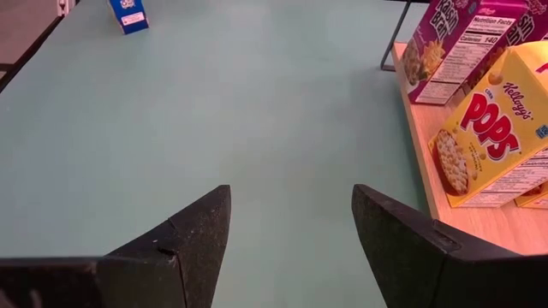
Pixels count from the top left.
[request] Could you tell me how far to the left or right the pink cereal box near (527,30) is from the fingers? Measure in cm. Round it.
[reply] right 23
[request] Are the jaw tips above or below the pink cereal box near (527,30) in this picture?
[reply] below
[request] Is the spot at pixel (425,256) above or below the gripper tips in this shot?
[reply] below
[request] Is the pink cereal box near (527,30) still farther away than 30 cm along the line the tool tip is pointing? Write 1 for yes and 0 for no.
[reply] 0
